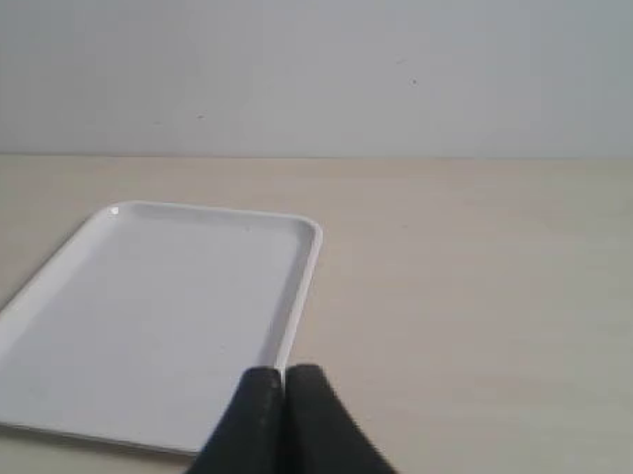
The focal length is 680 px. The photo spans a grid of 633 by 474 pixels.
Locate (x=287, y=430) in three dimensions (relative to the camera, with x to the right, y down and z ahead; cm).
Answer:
(-0.4, 2.7, 9.8)

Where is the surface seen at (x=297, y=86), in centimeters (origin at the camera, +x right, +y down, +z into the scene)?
(-1.9, -14.6, 66.2)

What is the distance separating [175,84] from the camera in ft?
2.17

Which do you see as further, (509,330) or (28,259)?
(28,259)

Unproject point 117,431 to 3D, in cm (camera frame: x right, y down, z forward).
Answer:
(-11.0, 10.8, 37.7)

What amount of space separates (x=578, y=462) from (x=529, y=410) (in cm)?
3.9

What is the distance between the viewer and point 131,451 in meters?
0.37

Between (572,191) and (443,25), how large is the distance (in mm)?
192

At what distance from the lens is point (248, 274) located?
1.686ft

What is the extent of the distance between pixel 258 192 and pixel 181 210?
3.29 inches

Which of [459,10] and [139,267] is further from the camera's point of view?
[459,10]

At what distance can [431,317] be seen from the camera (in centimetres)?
47.7

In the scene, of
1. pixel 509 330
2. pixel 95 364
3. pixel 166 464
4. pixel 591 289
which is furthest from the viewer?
pixel 591 289

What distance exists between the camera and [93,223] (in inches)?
21.99

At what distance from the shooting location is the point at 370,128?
26.95 inches

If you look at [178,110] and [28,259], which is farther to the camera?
[178,110]

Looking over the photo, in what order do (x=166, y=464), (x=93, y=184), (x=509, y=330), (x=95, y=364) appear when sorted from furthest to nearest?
(x=93, y=184) → (x=509, y=330) → (x=95, y=364) → (x=166, y=464)

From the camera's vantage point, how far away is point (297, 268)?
20.39 inches

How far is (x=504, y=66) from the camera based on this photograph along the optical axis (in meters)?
0.65

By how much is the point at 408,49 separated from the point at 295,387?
1.894 feet

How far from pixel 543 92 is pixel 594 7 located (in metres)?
0.08

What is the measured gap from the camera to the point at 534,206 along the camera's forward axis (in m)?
0.62

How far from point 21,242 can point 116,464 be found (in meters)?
0.26
